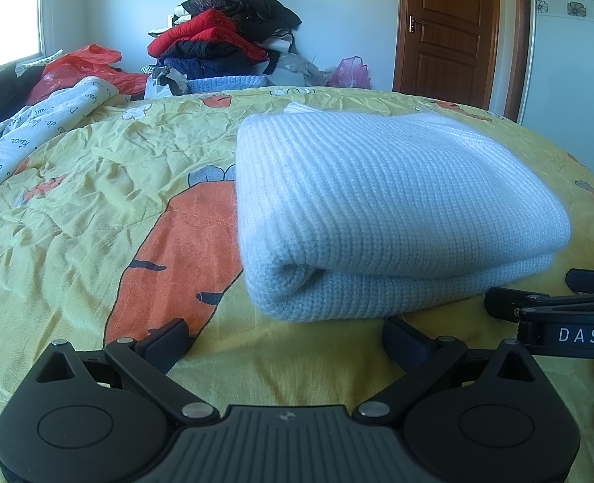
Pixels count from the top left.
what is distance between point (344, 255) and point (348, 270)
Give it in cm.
1.0 centimeters
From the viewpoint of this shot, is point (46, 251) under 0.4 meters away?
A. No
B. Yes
B
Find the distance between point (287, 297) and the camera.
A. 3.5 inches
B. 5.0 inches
B
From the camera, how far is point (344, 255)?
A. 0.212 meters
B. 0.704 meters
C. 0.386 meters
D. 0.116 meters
D
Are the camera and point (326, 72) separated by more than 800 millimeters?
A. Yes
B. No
A
